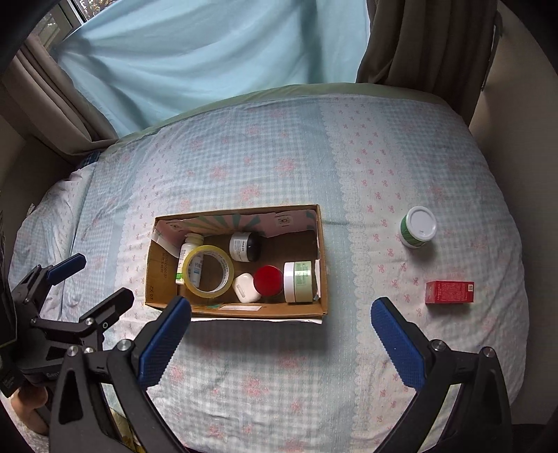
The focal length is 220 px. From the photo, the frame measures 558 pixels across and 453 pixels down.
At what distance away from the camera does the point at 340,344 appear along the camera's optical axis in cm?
33.2

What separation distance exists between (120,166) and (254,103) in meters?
0.548

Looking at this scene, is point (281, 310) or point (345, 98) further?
point (345, 98)

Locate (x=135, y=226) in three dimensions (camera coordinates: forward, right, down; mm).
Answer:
(501, -399, -31)

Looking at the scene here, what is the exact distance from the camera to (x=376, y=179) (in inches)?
16.32

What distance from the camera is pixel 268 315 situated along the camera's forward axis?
10.88 inches

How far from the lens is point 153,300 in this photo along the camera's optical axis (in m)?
0.336

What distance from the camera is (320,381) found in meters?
0.314

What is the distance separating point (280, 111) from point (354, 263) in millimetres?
452

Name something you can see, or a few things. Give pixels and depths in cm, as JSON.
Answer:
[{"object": "red small box", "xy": [450, 292], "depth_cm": 28.3}, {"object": "checked blue-pink cover", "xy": [279, 383], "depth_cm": 32.4}, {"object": "white-green jar", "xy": [298, 281], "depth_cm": 31.8}, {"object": "red-lidded jar", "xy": [267, 279], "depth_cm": 35.4}, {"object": "green-white jar", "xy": [417, 227], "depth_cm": 32.4}, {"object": "cardboard box", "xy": [318, 243], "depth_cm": 30.6}]

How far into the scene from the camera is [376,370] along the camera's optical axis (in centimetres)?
29.9

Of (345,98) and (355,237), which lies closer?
(355,237)

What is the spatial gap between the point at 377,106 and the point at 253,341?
2.180 ft

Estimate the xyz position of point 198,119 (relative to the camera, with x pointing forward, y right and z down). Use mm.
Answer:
(587, -261, -385)

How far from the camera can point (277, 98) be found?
0.554 meters

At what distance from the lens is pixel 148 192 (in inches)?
20.95

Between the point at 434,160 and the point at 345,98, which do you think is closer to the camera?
the point at 434,160

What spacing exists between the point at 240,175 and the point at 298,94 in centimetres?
32.9
